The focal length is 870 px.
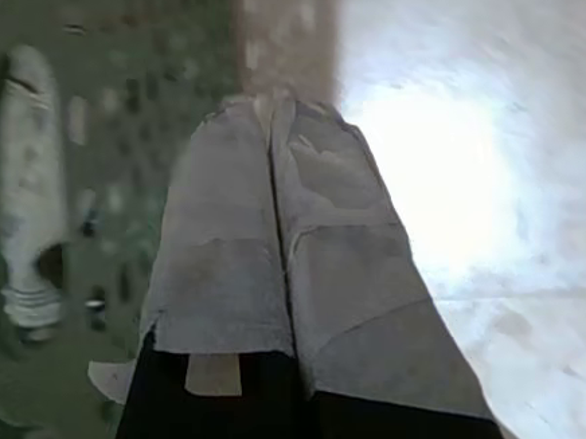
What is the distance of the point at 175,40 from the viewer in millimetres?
432

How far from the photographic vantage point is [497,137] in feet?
1.856

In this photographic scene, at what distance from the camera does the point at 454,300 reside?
0.602m

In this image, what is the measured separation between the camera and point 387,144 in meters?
0.584

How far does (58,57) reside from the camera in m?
0.292

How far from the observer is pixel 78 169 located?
31.6 cm

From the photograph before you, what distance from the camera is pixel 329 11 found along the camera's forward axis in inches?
22.35

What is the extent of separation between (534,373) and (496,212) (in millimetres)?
112

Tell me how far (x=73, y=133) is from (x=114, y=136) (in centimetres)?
4.0

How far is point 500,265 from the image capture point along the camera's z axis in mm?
588

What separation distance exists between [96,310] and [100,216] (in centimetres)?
3.6

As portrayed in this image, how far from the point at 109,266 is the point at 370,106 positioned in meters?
0.282

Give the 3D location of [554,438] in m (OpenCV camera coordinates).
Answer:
(0.172, 0.145, 0.613)

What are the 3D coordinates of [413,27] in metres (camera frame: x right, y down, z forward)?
(0.075, -0.122, 0.558)

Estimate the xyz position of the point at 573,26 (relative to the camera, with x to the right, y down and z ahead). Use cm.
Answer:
(16.7, -11.7, 53.6)

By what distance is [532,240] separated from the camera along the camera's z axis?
22.78 inches
